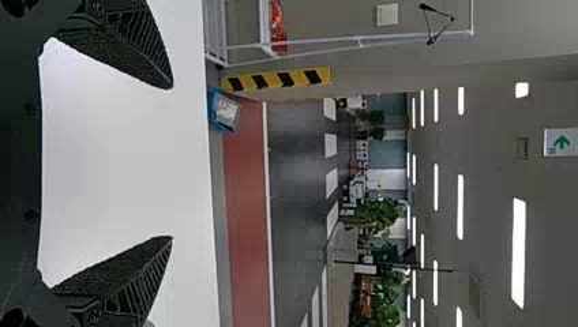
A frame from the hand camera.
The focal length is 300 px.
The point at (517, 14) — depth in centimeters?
Approximately 160 cm.
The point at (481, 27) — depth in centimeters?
Approximately 165 cm.
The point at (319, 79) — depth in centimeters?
Approximately 197 cm.
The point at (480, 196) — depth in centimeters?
Approximately 472 cm.
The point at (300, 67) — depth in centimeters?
Approximately 197 cm.
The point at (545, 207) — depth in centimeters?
Approximately 290 cm.
